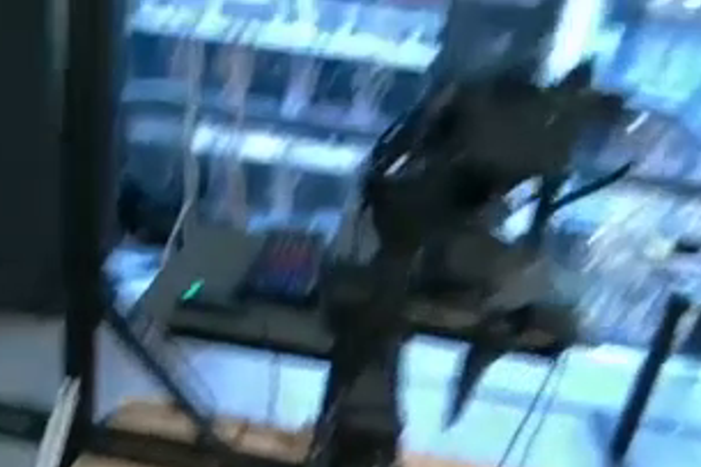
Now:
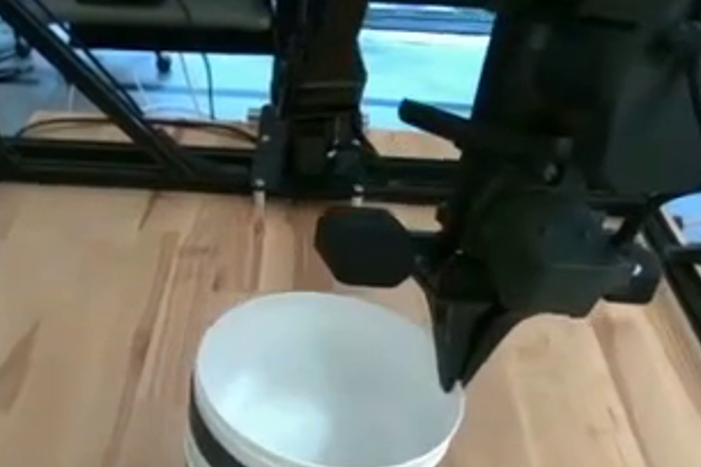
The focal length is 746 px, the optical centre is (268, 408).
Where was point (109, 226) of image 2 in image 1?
out of view
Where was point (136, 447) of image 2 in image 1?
out of view
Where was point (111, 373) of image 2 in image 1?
out of view
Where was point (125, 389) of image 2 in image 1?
out of view
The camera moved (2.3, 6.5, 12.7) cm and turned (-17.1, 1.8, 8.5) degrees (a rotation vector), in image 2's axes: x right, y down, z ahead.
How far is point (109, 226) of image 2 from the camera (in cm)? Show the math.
Match in image 1: out of view, so can't triangulate
Estimated depth ≈ 78.7 cm
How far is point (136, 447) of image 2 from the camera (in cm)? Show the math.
Match in image 1: out of view, so can't triangulate
Estimated depth ≈ 56.7 cm
